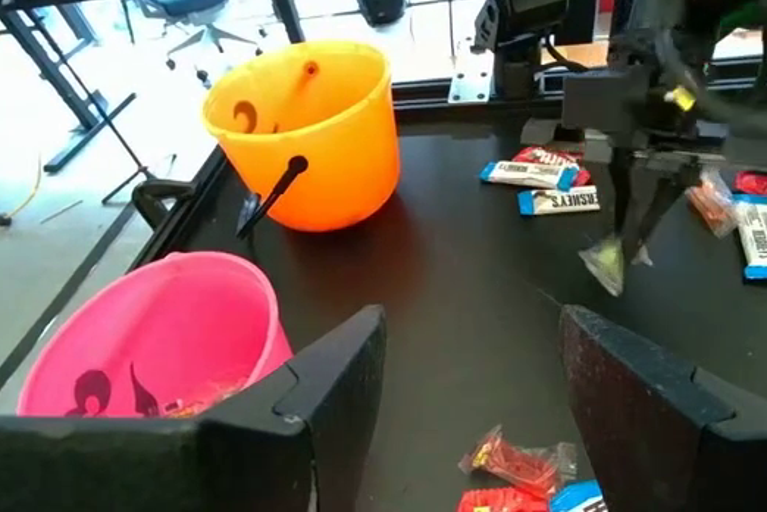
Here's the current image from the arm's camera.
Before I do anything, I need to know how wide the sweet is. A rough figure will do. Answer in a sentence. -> Side to side, the width of the sweet is about 25 mm.
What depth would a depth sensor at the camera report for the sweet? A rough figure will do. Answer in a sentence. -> Seen from the camera, the sweet lies at a depth of 346 mm.
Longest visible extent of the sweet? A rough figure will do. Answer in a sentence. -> Physically, the sweet is about 39 mm in length.
